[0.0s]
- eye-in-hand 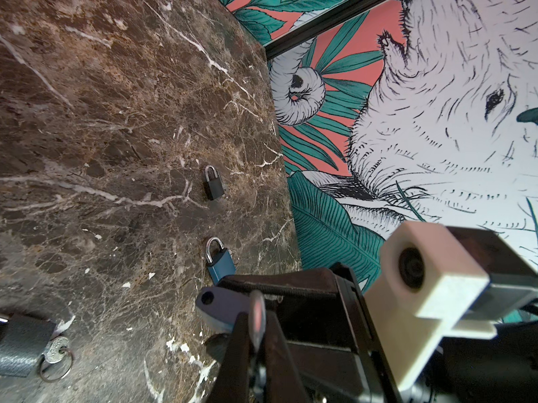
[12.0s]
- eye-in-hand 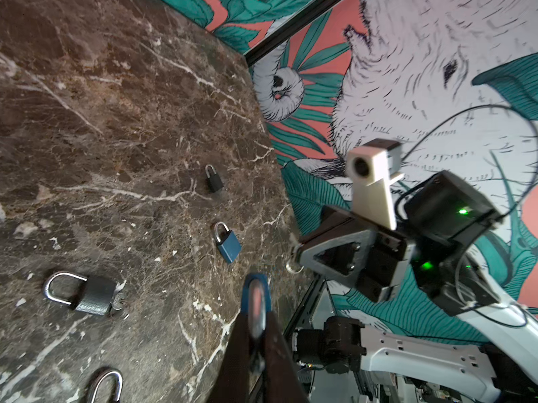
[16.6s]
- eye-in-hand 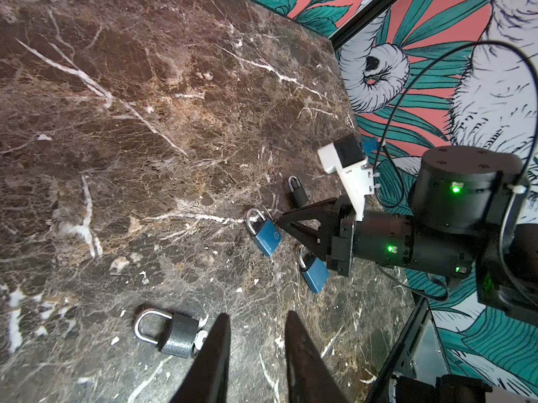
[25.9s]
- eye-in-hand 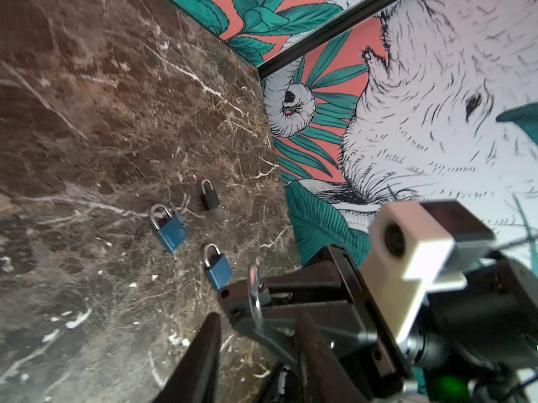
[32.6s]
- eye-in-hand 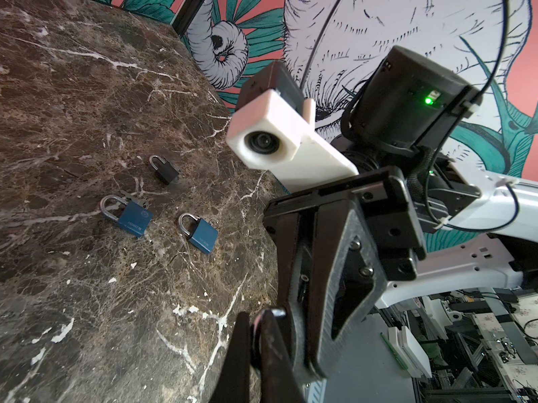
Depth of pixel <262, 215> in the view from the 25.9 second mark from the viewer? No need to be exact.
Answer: It's 55 cm away.
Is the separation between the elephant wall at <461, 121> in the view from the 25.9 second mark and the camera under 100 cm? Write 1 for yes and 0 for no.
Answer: 1
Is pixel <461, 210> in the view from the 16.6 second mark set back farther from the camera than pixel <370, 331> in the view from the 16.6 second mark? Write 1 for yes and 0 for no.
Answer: 0
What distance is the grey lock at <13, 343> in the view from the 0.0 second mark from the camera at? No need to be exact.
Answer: Roughly 14 cm.
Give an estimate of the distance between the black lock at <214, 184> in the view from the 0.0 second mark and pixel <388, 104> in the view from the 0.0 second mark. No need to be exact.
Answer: Estimated: 51 cm.
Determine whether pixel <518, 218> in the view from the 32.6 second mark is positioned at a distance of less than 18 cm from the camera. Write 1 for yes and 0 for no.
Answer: 0
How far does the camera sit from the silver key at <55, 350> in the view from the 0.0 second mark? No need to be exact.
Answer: Roughly 17 cm.
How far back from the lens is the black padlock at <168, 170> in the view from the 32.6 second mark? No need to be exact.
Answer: I'd say 37 cm.
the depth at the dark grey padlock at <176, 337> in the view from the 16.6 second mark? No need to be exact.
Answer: Somewhere near 21 cm.
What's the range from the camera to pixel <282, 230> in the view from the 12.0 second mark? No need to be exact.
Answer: I'd estimate 64 cm.
